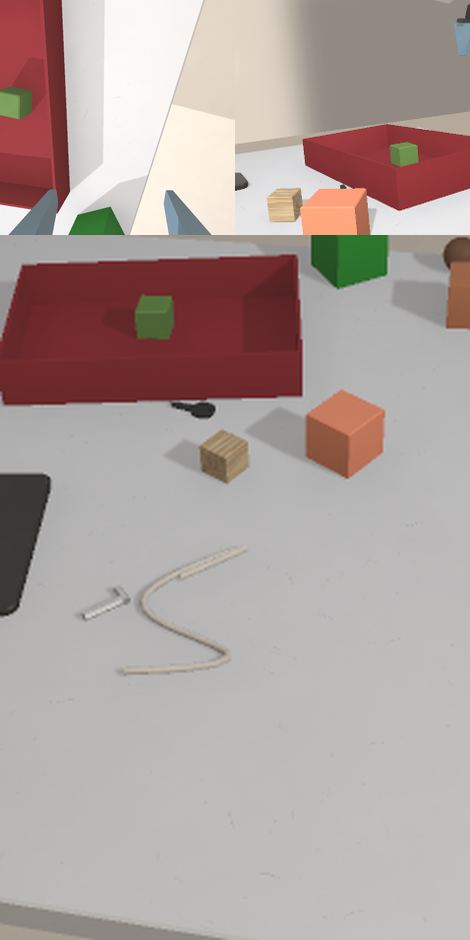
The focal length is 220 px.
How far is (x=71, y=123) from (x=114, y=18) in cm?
13.8

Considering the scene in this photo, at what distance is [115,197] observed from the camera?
1.038 feet

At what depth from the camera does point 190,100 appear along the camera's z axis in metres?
0.900

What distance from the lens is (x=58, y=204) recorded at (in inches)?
11.32

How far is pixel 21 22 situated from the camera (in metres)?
0.259

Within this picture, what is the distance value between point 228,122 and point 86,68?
80.1cm

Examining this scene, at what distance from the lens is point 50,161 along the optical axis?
0.312m

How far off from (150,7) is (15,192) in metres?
0.296

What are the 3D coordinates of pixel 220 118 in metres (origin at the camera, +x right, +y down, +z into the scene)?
(0.411, 0.003, 0.902)

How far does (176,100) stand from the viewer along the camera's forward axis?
909 mm

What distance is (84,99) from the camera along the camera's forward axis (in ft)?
0.915

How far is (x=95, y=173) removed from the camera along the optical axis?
31.0 centimetres

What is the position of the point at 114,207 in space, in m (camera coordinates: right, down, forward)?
(-0.005, 0.130, 0.322)

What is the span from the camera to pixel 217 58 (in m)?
0.836

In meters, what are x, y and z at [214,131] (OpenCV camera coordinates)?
(0.395, 0.055, 0.922)
